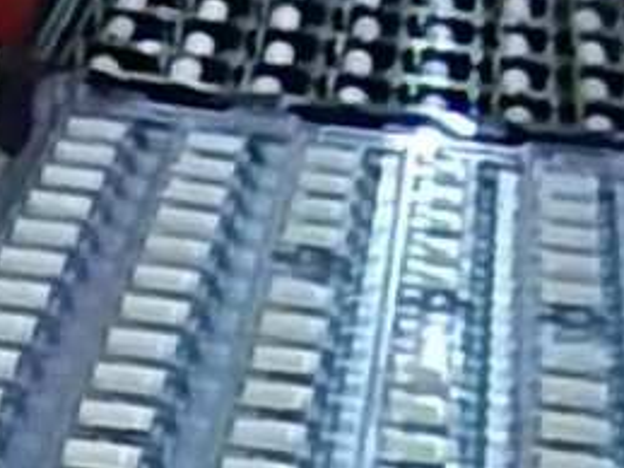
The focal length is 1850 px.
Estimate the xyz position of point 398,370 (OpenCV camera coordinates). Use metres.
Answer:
(0.025, 0.040, 0.541)

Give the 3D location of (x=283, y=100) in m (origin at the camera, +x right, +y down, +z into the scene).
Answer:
(-0.011, -0.051, 0.706)

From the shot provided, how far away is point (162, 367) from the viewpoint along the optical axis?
0.55 metres

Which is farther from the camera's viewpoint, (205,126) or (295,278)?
(205,126)

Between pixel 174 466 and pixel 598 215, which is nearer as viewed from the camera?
pixel 174 466

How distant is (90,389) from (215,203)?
0.414ft

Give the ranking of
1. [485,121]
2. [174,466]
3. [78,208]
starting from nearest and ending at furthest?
1. [174,466]
2. [78,208]
3. [485,121]

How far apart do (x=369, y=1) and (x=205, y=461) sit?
350mm

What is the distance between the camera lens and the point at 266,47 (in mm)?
756

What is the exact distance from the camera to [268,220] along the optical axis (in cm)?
62.8

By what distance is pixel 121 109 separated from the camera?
26.95 inches

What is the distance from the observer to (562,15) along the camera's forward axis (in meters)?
0.81

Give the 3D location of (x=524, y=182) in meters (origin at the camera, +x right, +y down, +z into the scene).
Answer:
(0.075, -0.018, 0.657)

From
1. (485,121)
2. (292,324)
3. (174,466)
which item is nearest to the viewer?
(174,466)

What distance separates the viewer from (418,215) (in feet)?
2.07

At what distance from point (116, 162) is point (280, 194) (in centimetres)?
6.0

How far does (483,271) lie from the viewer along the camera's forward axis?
23.70 inches

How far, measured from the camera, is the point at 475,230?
0.62m

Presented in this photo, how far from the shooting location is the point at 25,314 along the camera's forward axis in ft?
1.84

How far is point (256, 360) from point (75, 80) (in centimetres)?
19.4

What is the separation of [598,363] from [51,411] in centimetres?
16.4

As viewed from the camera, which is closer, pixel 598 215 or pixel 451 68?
pixel 598 215

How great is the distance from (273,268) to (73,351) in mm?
74
